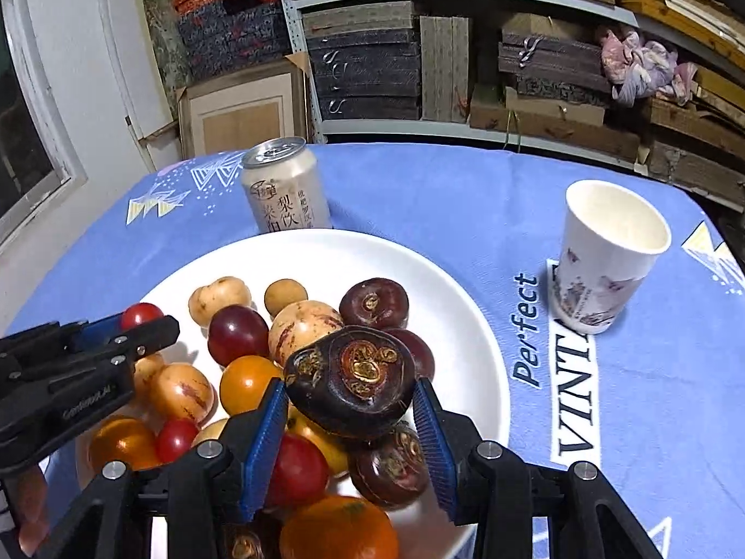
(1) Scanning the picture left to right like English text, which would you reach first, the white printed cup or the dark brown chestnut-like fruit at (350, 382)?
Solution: The dark brown chestnut-like fruit
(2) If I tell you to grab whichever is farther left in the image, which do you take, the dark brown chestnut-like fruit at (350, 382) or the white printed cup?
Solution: The dark brown chestnut-like fruit
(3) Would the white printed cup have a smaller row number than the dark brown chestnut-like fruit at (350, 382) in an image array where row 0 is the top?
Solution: Yes
